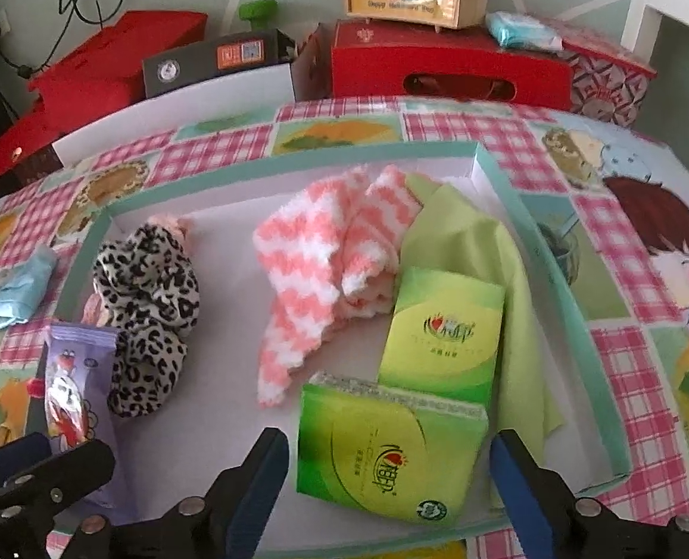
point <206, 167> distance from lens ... 0.309 m
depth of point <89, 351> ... 0.135 m
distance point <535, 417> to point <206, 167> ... 0.317 m
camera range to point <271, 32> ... 0.374 m
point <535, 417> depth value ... 0.127 m
